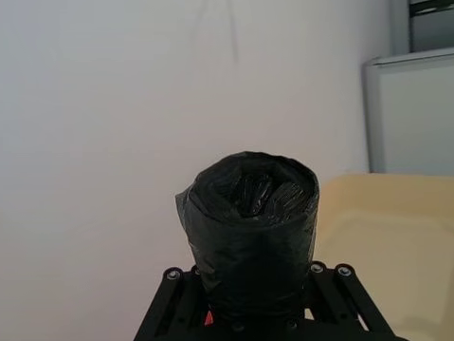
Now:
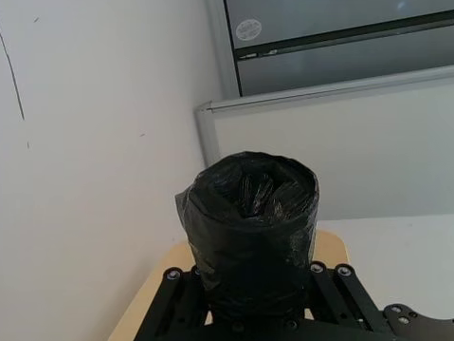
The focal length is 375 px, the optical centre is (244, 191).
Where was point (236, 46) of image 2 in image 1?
[414, 0]
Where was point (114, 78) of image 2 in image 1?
[298, 35]
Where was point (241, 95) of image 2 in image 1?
[411, 51]
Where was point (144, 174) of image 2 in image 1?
[313, 118]
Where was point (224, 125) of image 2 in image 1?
[390, 81]
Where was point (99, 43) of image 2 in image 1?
[290, 6]
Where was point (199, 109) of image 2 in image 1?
[367, 65]
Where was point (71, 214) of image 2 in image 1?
[260, 139]
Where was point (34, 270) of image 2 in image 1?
hidden
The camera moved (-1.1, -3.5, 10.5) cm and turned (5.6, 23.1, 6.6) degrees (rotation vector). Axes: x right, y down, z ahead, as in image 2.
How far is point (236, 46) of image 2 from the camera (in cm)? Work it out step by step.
Same point in image 1: (414, 0)
Lens distortion: small
With the camera's turn undone = (414, 0) rotated by (-5.6, -23.1, -6.6) degrees = (231, 49)
Disparity in x = 231 − 236 = -5 px, too small to triangulate
Depth by eye ≈ 93.5 cm
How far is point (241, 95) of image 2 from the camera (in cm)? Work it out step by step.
Same point in image 1: (411, 51)
Lens distortion: small
With the camera's turn undone = (411, 51) rotated by (-5.6, -23.1, -6.6) degrees = (235, 93)
Disparity in x = 235 − 241 = -6 px, too small to triangulate
Depth by eye ≈ 97.7 cm
